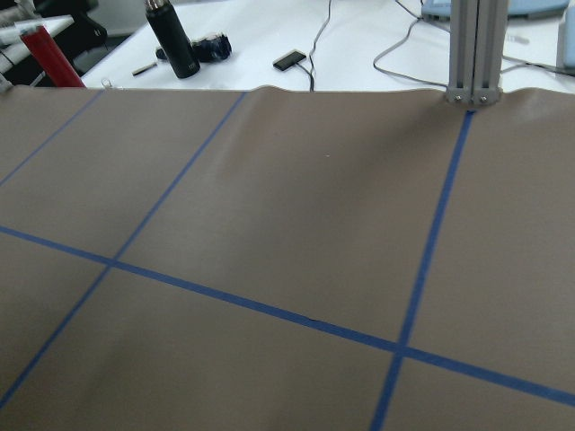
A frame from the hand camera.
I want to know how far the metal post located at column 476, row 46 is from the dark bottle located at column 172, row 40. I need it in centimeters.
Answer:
They're about 77.9 cm apart.
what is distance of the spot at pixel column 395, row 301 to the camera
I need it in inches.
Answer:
The spot at pixel column 395, row 301 sits about 16.6 in away.
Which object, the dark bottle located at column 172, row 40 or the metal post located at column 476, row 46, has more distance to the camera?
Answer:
The farther one is the dark bottle.
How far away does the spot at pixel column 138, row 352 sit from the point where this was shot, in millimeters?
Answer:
I'd estimate 467 mm.
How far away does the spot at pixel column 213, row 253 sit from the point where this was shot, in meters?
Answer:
I'd say 0.533 m.
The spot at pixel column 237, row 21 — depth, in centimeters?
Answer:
Estimated at 129.1 cm.
